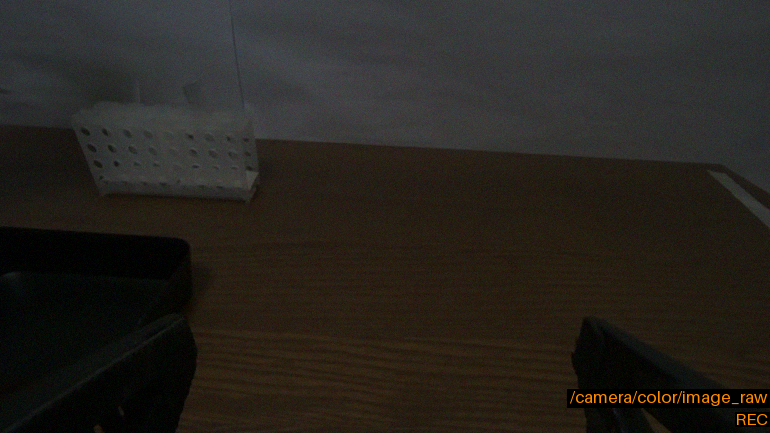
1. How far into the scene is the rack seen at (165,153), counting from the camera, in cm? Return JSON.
{"answer_cm": 43.6}
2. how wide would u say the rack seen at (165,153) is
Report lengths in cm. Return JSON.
{"answer_cm": 10.2}
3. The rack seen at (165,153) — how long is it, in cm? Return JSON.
{"answer_cm": 18.9}
